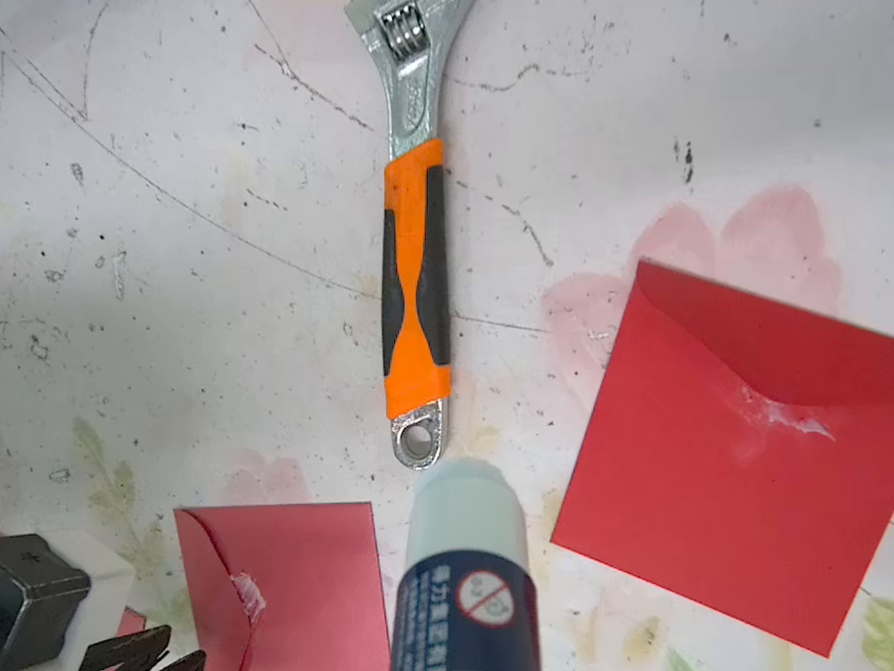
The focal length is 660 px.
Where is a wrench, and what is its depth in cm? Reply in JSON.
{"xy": [406, 14], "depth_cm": 24.4}
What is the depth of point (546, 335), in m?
0.261
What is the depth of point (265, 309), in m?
0.298
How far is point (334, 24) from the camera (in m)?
0.265
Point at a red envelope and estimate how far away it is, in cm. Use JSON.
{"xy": [762, 422], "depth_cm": 24.1}
